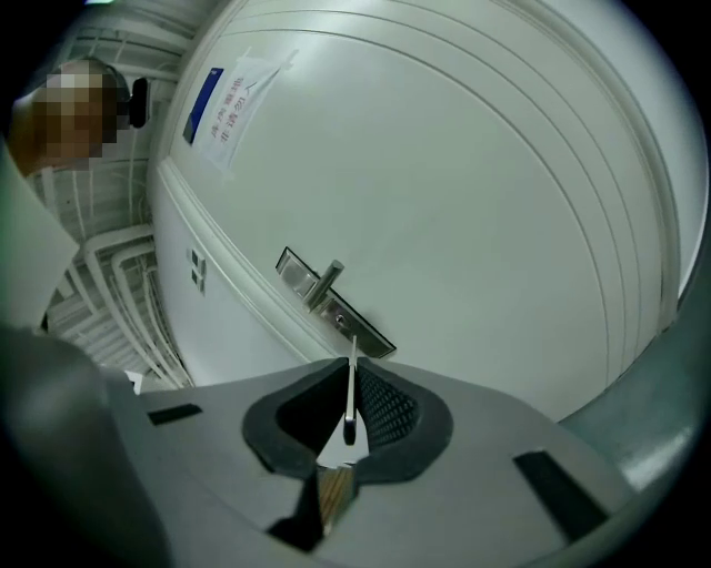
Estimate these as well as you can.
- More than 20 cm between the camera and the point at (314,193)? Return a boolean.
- true
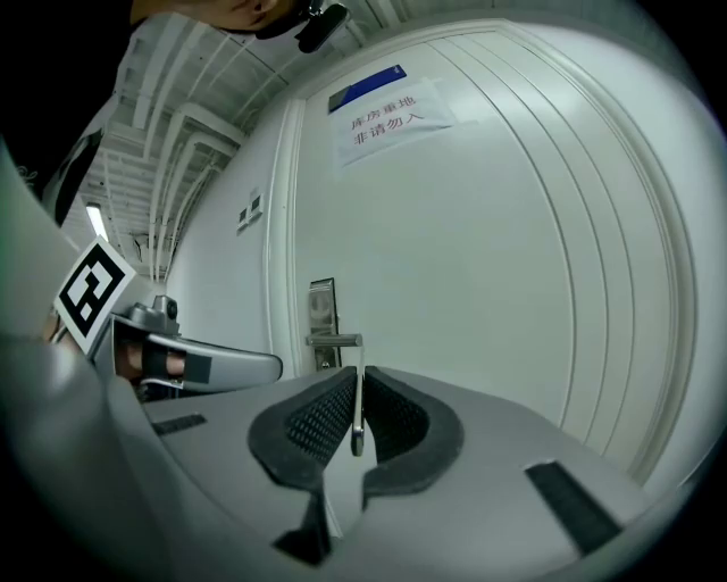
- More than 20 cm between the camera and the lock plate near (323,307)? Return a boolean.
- true
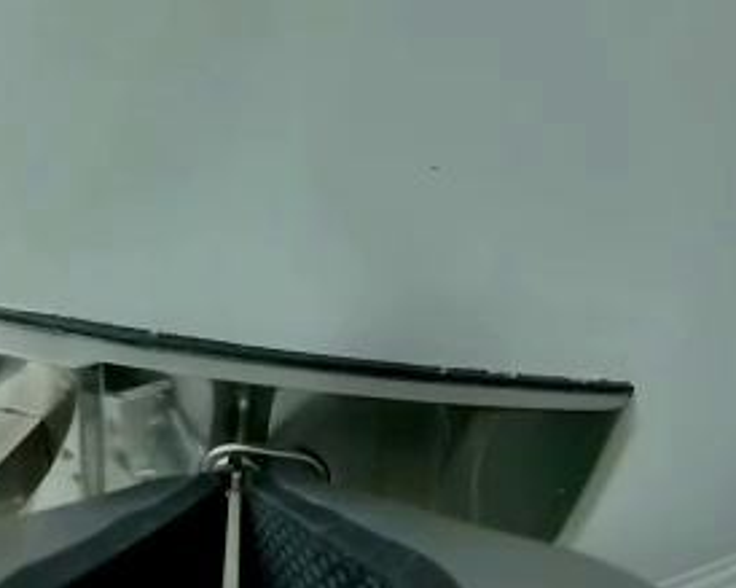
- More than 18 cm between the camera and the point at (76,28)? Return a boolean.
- false
